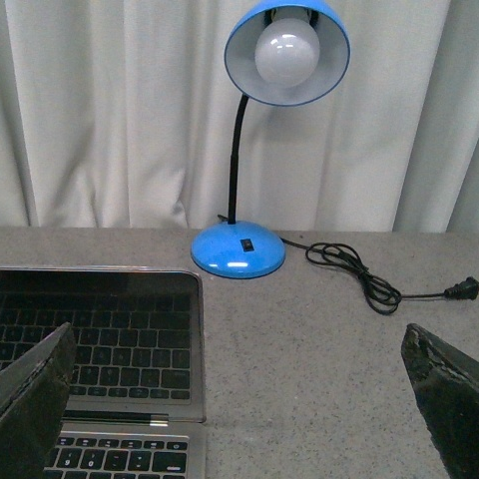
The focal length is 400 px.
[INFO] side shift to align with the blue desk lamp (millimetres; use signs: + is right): 73
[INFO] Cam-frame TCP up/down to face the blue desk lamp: up
